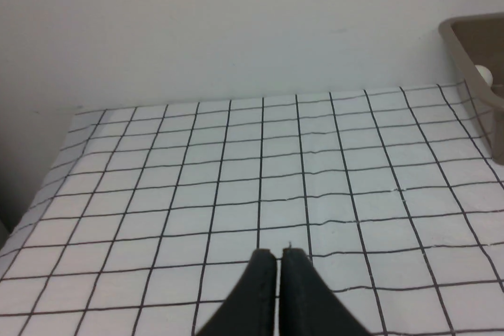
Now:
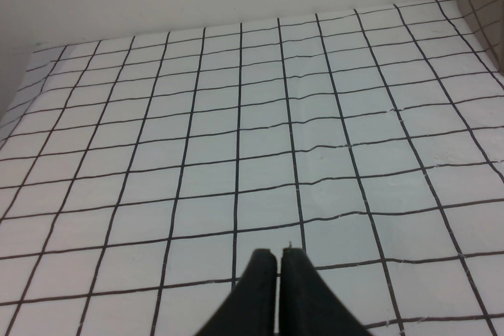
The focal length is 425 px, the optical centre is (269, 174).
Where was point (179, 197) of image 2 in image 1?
[207, 262]
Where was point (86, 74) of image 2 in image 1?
[124, 139]
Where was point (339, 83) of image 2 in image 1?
[349, 161]
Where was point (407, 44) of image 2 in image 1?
[411, 127]
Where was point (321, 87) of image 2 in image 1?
[333, 164]
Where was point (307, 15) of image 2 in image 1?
[322, 93]
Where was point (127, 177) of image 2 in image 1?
[161, 241]
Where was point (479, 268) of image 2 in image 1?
out of view
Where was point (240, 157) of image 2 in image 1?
[261, 228]
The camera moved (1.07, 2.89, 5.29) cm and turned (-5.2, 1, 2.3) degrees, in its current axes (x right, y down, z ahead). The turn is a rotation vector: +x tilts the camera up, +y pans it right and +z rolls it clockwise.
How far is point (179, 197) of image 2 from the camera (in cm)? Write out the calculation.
Match in image 1: (207, 262)
Lens distortion: small
With the camera's turn undone = (207, 262) rotated by (5.2, -1, -2.3) degrees = (203, 225)
Disparity in y = 225 − 197 = 28 px
Pixels from centre = 225 − 174 = 51 px
Depth = (focal length × move down − pixels from centre × move ahead) / disparity = (425 × 2.89 − 51 × 5.29) / 28 = (1228.25 − 269.79) / 28 = 958.46 / 28 = 34.2 cm
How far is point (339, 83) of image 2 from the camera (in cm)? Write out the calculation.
Match in image 1: (349, 161)
Lens distortion: small
With the camera's turn undone = (349, 161) rotated by (5.2, -1, -2.3) degrees = (341, 119)
Disparity in y = 119 − 83 = 36 px
Pixels from centre = 119 − 174 = -55 px
Depth = (focal length × move down − pixels from centre × move ahead) / disparity = (425 × 2.89 − (-55) × 5.29) / 36 = (1228.25 − (-290.95)) / 36 = 1519.2 / 36 = 42.2 cm
